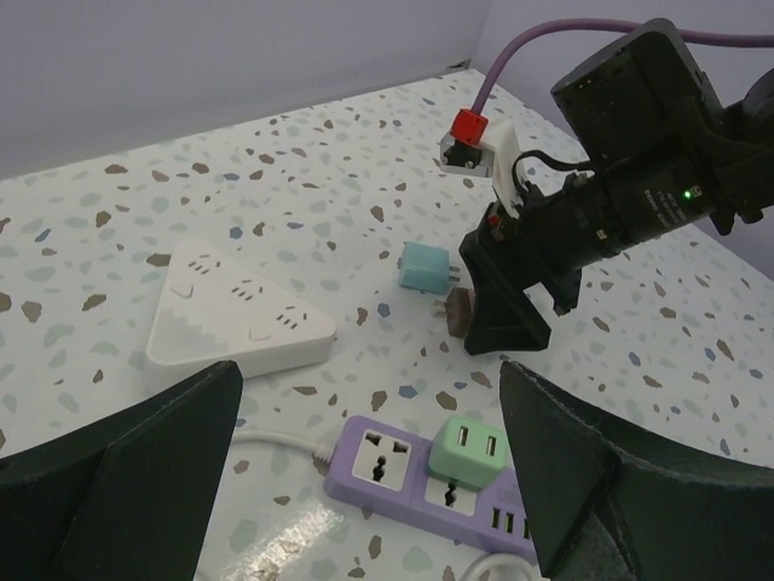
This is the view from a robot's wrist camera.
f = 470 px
Could you work out the 3D offset from the gripper's fingertips to the green plug? Three numbers please, in mm, along the camera axes: x right, y down, z forward. Answer: 52, 69, 129
